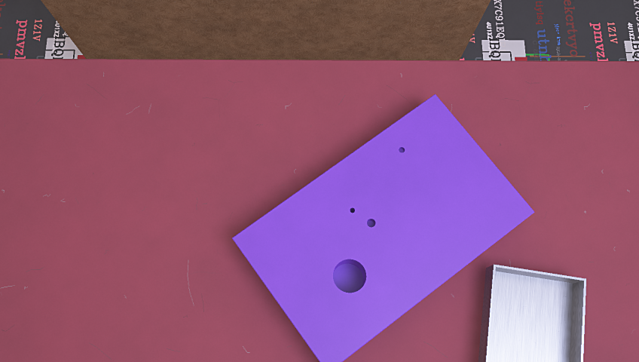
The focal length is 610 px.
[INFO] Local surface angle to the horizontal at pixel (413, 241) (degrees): 0
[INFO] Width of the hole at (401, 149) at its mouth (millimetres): 5
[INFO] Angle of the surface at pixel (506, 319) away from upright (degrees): 90
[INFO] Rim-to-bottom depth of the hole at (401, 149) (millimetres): 5
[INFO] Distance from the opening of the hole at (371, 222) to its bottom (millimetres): 9
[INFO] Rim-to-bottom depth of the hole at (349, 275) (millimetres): 26
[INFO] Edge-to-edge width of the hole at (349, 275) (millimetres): 26
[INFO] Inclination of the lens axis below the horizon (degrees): 75
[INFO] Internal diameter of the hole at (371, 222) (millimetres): 7
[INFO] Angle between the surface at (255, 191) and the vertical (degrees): 90
